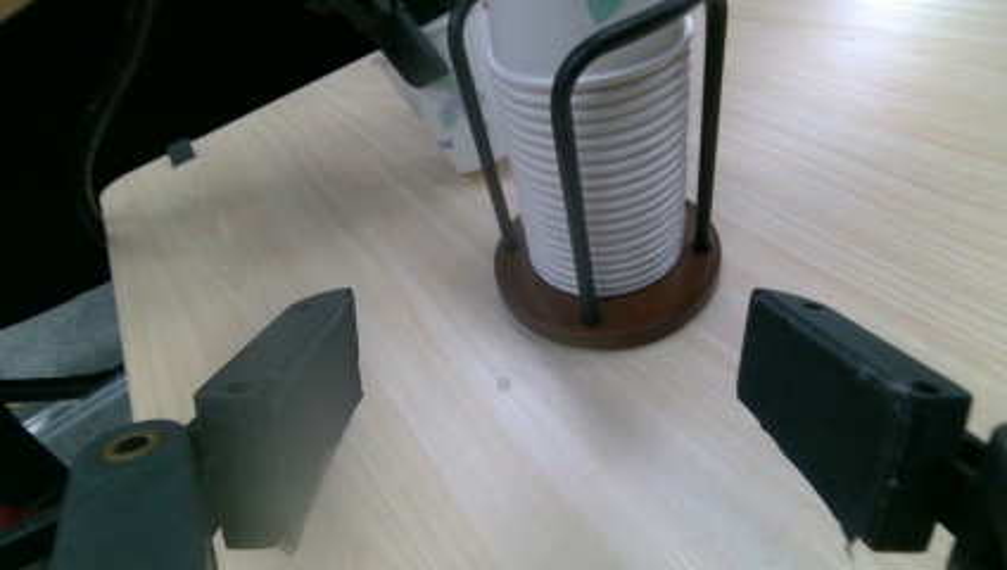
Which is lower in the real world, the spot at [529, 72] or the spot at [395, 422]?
The spot at [395, 422].
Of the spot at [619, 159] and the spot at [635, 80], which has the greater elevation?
The spot at [635, 80].
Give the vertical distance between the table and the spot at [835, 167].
0mm.
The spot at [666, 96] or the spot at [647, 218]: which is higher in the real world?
The spot at [666, 96].
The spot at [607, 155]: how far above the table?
82mm.
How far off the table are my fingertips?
98mm.
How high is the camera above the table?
186mm.
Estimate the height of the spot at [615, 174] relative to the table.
73mm.
